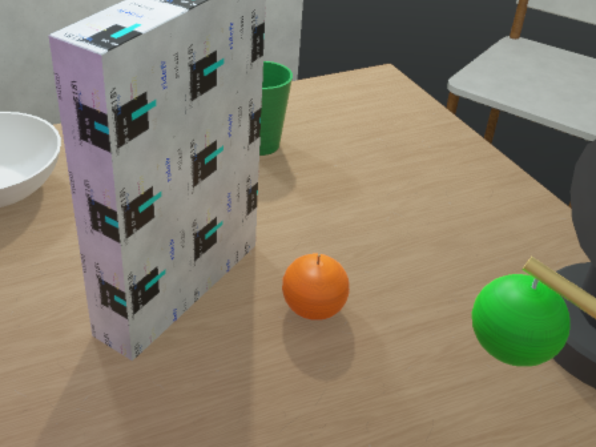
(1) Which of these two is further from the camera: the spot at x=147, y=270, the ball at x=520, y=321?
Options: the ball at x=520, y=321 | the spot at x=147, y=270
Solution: the spot at x=147, y=270
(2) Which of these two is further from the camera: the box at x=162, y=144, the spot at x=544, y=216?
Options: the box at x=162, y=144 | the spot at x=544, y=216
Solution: the spot at x=544, y=216
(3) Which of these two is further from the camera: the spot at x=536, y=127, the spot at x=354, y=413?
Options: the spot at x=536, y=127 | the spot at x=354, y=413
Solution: the spot at x=536, y=127
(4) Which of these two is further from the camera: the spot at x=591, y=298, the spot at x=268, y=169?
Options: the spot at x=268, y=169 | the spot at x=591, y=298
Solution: the spot at x=268, y=169
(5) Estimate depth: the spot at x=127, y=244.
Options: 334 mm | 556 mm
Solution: 556 mm
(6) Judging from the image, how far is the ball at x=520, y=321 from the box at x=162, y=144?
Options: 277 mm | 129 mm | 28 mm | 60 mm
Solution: 277 mm
